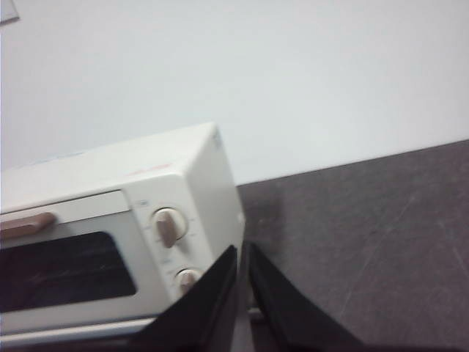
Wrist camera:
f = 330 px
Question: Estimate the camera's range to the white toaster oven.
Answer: Around 34.9 cm.

